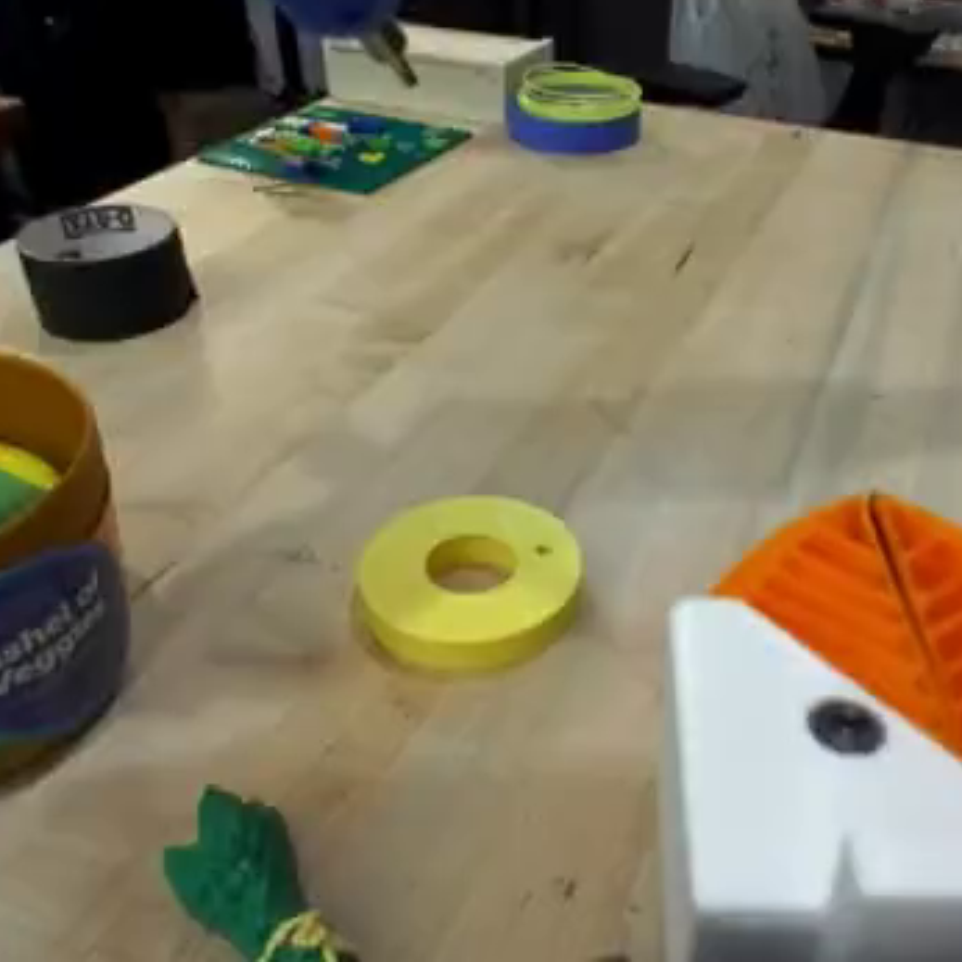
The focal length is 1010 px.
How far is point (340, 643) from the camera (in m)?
0.388
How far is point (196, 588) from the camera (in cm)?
41.0
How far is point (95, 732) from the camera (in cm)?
34.9
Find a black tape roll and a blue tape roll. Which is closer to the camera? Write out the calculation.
Black tape roll: at (104, 254), depth ≈ 56.0 cm
Blue tape roll: at (549, 137), depth ≈ 85.9 cm
Compare the depths: 56.0 < 85.9
Closer: black tape roll
